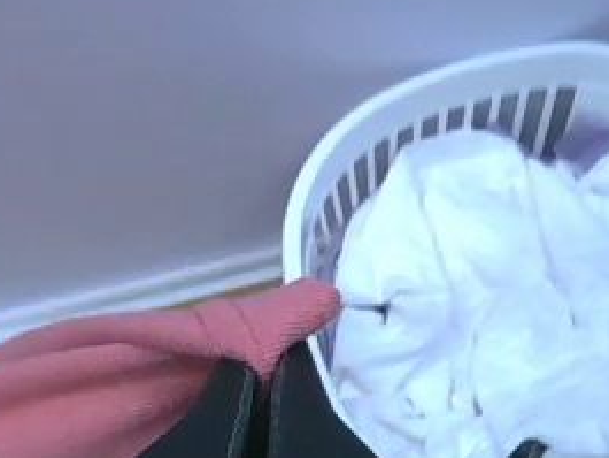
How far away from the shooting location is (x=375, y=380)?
1.913 ft

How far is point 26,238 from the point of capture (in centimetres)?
66.0

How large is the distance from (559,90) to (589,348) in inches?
8.34

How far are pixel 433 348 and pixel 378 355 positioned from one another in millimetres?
39

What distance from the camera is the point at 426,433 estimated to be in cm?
56.4

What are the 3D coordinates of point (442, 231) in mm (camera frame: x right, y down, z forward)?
(98, 2, 646)

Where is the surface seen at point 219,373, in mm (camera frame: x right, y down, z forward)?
(-12, 20, 127)

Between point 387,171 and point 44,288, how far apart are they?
28.4 cm

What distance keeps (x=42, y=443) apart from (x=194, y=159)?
1.588 ft

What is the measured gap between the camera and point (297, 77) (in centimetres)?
61.5

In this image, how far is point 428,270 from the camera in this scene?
626 millimetres

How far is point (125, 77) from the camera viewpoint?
57.0 cm

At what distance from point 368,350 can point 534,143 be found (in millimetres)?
235

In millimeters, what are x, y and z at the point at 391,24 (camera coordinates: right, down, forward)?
(58, -136, 601)

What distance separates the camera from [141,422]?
17.3cm

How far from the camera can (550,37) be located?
2.162 feet

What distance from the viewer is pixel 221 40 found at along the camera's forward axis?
569 mm
